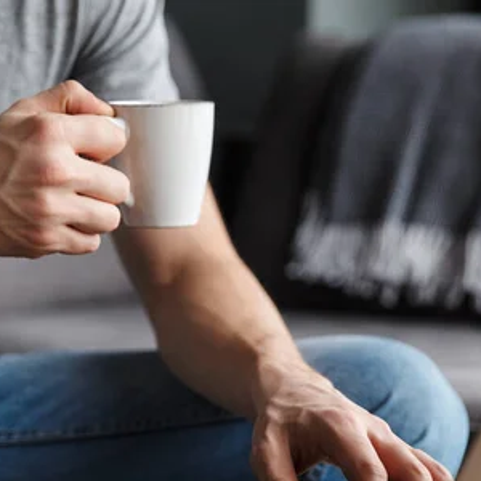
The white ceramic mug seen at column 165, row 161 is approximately 0.09 m in width.
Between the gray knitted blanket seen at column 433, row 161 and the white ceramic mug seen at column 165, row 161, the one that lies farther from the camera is the gray knitted blanket.
